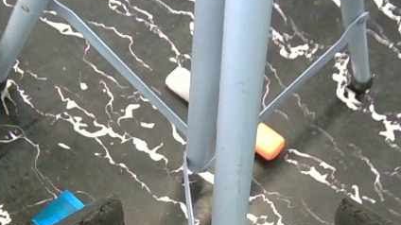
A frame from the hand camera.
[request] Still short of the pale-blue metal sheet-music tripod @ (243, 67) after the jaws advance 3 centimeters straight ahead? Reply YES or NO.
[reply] NO
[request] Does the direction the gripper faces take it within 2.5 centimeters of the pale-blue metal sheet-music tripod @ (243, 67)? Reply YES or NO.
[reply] NO
